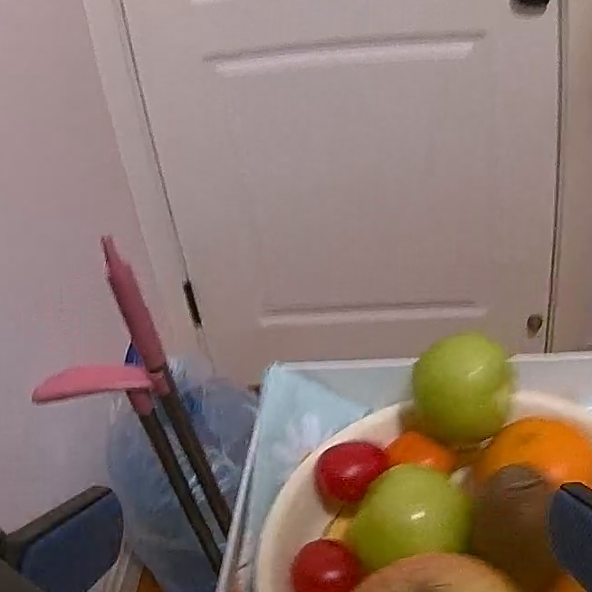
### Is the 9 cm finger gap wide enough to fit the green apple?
yes

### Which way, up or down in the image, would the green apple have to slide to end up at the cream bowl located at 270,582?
down

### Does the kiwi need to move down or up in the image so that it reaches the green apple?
up

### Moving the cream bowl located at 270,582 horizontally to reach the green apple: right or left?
right

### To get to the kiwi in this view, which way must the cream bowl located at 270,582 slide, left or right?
right

